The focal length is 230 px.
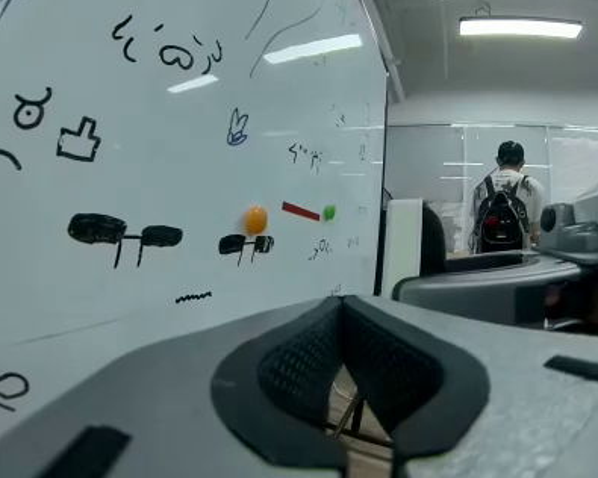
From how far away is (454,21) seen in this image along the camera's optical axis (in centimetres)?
139.5

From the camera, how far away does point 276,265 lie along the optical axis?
0.295 meters

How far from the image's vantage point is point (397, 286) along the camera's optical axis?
12.3 cm

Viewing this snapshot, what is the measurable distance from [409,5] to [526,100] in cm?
193.9

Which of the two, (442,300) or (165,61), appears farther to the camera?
(165,61)

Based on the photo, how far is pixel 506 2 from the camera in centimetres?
88.5

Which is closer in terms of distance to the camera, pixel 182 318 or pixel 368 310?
pixel 368 310

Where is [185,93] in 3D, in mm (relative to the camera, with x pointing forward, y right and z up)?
(150, -94, 109)

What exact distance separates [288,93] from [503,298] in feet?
0.972

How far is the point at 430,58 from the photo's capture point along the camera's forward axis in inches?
81.21

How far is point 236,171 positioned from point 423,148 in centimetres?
289.1

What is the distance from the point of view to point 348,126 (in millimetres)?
436

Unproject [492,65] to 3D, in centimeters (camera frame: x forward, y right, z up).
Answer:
(178.5, 253.9, 219.2)

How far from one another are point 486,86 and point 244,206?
3.493m

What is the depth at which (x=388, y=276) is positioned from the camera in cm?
12.8

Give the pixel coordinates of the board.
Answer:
(79, 103)

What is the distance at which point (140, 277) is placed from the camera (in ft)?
0.510

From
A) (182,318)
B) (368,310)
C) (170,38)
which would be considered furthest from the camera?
(182,318)
